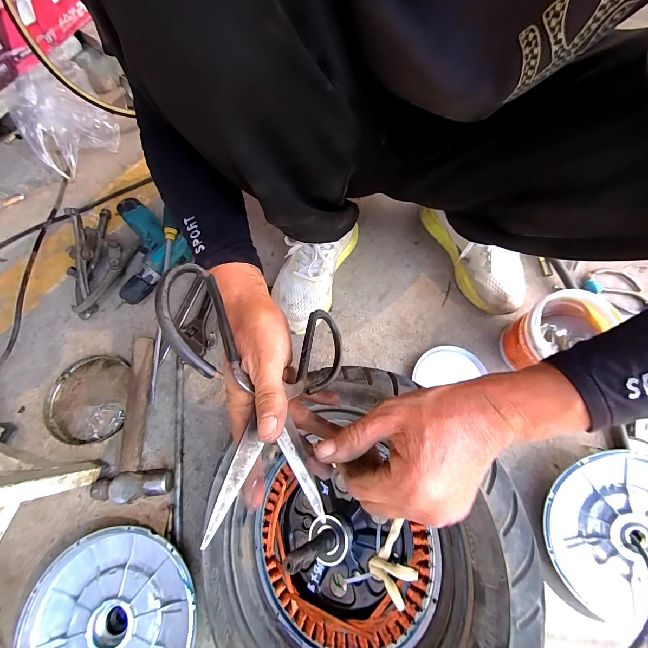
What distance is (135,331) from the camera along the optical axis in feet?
1.852

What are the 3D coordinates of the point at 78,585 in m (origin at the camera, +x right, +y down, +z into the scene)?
(-0.328, 0.350, 0.406)

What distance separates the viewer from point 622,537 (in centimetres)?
41.5

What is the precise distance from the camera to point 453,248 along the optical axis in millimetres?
555

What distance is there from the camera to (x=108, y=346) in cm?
55.0

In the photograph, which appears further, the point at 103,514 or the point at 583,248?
the point at 103,514

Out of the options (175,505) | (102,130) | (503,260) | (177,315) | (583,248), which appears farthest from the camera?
(102,130)

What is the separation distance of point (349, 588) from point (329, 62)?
18.99 inches

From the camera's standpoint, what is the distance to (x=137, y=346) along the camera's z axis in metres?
0.512

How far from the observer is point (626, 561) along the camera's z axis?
1.356 ft

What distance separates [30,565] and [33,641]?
0.096 metres

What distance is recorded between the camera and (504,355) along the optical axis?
0.517 metres

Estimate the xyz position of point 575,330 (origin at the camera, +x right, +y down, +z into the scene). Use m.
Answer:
(0.366, 0.009, 0.442)

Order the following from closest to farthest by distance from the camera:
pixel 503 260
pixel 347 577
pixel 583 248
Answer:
pixel 583 248
pixel 347 577
pixel 503 260

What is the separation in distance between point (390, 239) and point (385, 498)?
0.505 m

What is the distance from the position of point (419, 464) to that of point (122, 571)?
467mm

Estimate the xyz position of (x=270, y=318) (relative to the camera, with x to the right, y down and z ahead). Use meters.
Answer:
(-0.044, -0.004, 0.248)

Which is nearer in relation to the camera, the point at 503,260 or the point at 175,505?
the point at 175,505

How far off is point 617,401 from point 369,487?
0.159m

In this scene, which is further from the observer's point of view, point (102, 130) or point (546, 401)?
point (102, 130)

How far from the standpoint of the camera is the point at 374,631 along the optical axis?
0.305 meters

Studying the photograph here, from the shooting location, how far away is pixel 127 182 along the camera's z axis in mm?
684

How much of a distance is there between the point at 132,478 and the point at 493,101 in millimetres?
601
